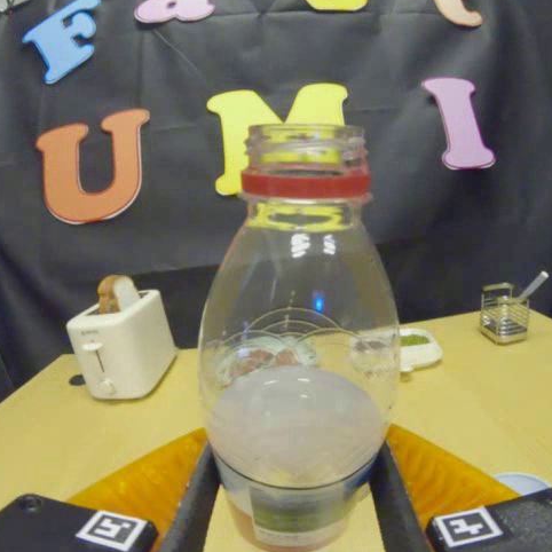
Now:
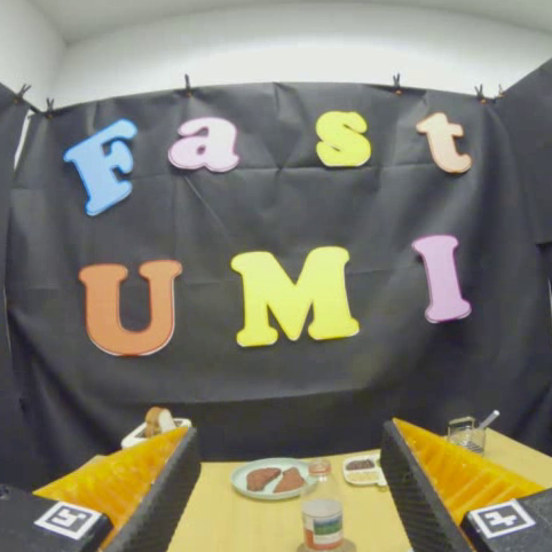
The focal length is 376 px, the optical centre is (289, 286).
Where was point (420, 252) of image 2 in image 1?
[432, 92]
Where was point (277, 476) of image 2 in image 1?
[268, 361]
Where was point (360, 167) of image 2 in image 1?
[355, 12]
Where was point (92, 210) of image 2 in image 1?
[51, 78]
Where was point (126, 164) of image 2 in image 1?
[88, 30]
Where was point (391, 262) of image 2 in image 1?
[397, 102]
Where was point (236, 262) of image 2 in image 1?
[213, 103]
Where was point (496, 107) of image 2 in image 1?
out of view
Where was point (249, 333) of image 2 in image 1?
[229, 179]
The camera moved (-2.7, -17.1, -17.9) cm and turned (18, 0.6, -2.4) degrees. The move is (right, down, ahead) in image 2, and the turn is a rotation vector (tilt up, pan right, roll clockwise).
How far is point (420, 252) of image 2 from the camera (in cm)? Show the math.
Same point in image 1: (432, 92)
Lens distortion: too large to triangulate
Depth by eye: about 123.0 cm
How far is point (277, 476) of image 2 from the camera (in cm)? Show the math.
Same point in image 1: (268, 361)
Lens distortion: too large to triangulate
Depth by eye: about 77.0 cm
